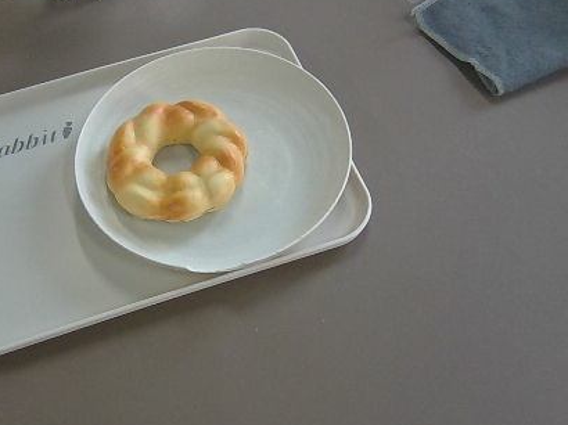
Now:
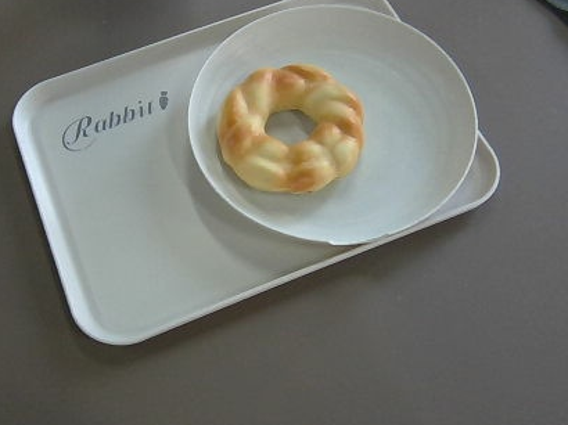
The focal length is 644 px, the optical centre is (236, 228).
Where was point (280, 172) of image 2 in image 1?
[154, 199]
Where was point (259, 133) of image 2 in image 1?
[141, 162]
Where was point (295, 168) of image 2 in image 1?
[169, 196]
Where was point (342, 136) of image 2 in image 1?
[220, 168]
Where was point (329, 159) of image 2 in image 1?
[202, 190]
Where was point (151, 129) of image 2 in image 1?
[51, 156]
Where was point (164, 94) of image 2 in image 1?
[68, 124]
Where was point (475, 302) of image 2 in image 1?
[333, 337]
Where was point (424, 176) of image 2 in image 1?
[299, 211]
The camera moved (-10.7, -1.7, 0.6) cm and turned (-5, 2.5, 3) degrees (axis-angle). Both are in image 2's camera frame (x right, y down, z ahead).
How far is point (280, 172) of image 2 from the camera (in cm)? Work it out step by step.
Same point in image 1: (154, 199)
Lens distortion: small
Corrected for the turn = (154, 199) rotated by (5, -2.5, -3) degrees = (122, 147)
Disparity in x = 122 − 280 = -158 px
Pixels from centre = 122 − 236 = -114 px
Depth = (focal length × move right − pixels from centre × move ahead) ÷ disparity = (644 × (-10.7) − (-114) × 0.6) ÷ (-158) = (-6890.8 − (-68.4)) ÷ (-158) = -6822.4 ÷ (-158) = 43.2 cm
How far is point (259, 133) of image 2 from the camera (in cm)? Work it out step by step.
Same point in image 1: (141, 162)
Lens distortion: small
Corrected for the turn = (141, 162) rotated by (5, -2.5, -3) degrees = (106, 110)
Disparity in x = 106 − 259 = -153 px
Pixels from centre = 106 − 236 = -130 px
Depth = (focal length × move right − pixels from centre × move ahead) ÷ disparity = (644 × (-10.7) − (-130) × 0.6) ÷ (-153) = (-6890.8 − (-78)) ÷ (-153) = -6812.8 ÷ (-153) = 44.5 cm
